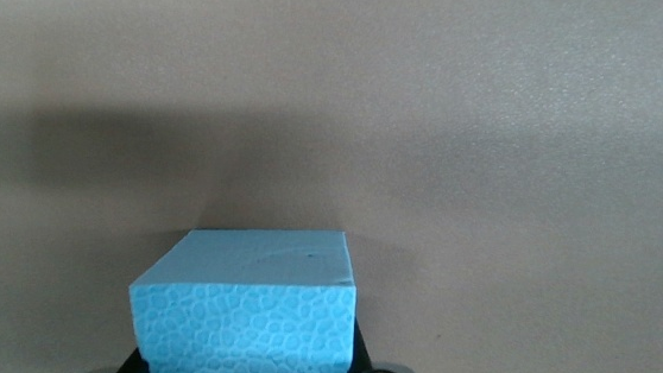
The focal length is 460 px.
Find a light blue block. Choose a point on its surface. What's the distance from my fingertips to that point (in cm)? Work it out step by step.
Where the fingertips would meet: at (255, 337), depth: about 16.4 cm
Light blue block: at (244, 311), depth: about 12.0 cm
Ahead = object depth - fingertip depth = 12.0 - 16.4 = -4.4 cm
Right of the fingertips: about 0.0 cm
Down from the fingertips: about -2.3 cm
Total distance = sqrt(ahead^2 + right^2 + down^2) = sqrt((-4.4)^2 + 0.0^2 + (-2.3)^2) = 5.0 cm
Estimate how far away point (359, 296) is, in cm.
17.7
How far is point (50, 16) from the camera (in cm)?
17.6
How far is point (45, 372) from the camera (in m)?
0.196
